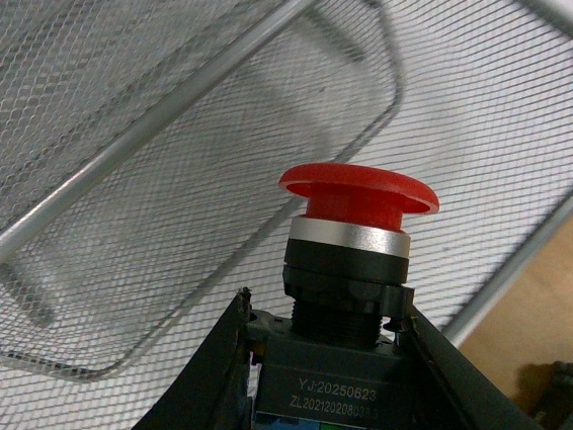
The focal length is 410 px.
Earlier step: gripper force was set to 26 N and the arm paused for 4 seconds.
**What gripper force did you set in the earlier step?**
26 N.

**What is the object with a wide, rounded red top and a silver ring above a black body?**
A mushroom-style push button.

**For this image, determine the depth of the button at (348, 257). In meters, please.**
0.084 m

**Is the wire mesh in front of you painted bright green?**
No, it's silvery grey.

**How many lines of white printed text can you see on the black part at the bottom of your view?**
Two.

